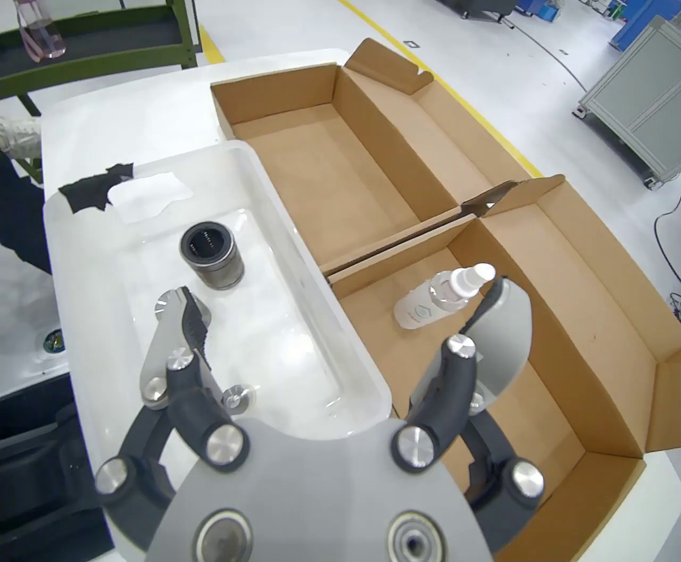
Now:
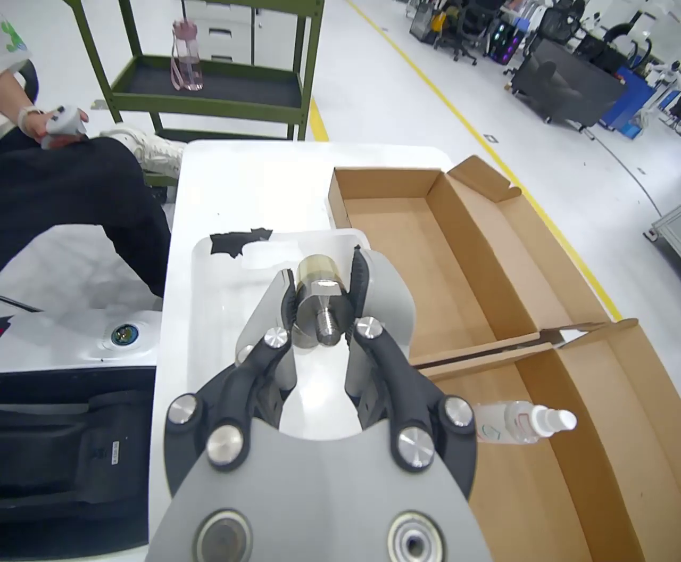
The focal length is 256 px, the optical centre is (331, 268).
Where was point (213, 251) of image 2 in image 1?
[74, 209]
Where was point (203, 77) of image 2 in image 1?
[64, 39]
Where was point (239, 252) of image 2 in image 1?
[107, 202]
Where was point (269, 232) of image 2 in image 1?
[129, 167]
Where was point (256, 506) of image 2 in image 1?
on the gripper
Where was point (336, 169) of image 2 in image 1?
[213, 86]
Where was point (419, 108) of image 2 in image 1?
[329, 24]
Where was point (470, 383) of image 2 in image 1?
[405, 276]
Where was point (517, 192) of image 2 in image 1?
[429, 78]
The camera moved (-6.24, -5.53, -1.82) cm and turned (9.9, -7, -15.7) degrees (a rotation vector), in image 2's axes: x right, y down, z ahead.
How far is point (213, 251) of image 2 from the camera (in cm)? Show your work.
In image 1: (74, 209)
Lens distortion: too large to triangulate
Depth ≈ 28.6 cm
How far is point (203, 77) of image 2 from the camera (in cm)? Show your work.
In image 1: (64, 39)
Lens distortion: too large to triangulate
Depth ≈ 96.6 cm
